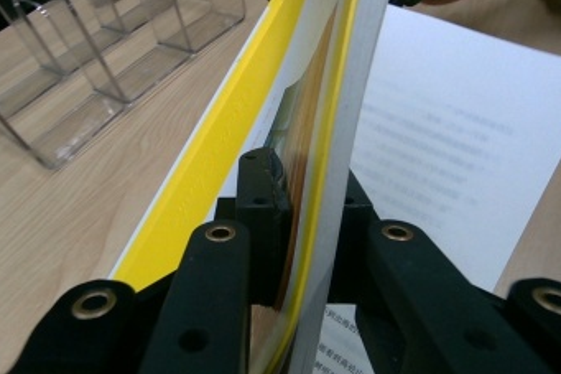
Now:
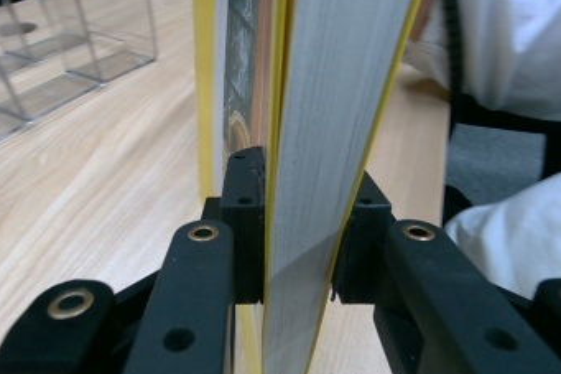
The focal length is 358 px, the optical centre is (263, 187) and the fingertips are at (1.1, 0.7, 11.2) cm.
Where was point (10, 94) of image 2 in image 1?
[108, 76]
